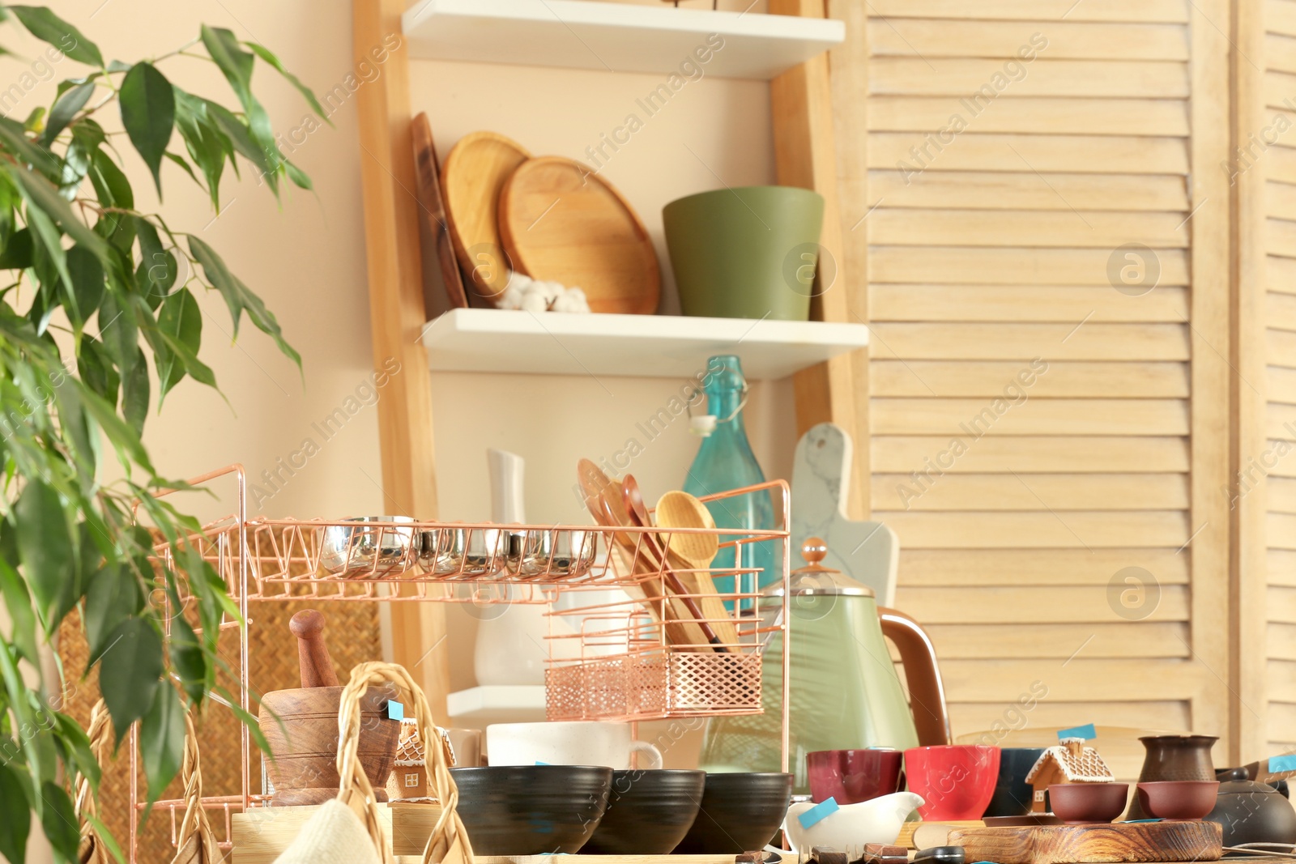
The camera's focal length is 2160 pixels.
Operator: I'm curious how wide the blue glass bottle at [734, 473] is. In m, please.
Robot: 0.1 m
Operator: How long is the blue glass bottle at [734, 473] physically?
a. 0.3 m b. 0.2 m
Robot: a
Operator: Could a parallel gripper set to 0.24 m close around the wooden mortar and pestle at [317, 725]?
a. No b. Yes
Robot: b
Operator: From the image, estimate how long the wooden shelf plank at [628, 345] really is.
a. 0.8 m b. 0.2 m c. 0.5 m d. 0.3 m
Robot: c
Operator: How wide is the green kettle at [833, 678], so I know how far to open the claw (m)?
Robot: 0.2 m
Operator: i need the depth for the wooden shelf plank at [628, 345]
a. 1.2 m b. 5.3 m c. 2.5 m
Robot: c
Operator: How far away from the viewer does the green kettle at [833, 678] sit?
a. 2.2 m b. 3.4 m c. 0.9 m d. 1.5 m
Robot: a
